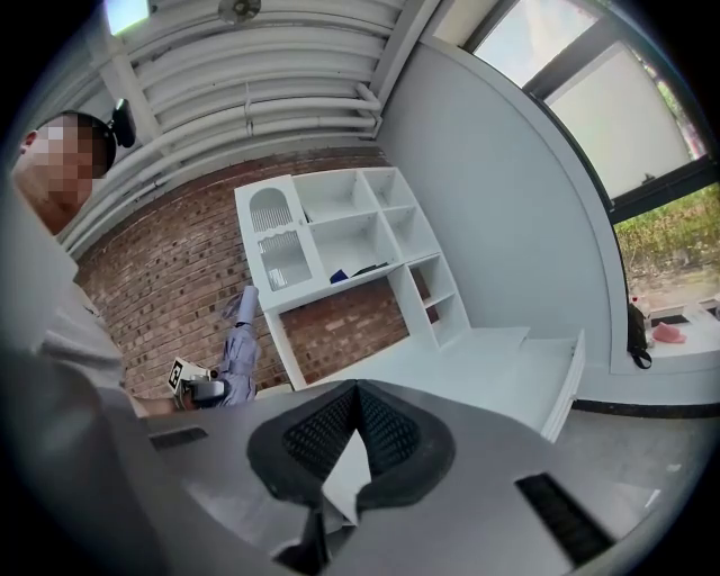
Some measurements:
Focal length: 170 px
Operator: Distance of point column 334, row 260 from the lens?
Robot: 98.0 cm
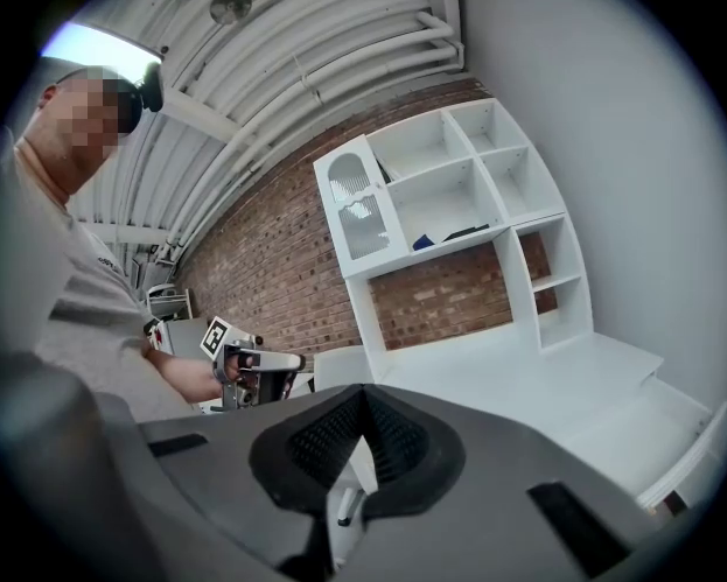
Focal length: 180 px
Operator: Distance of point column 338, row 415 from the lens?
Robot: 8.0 cm
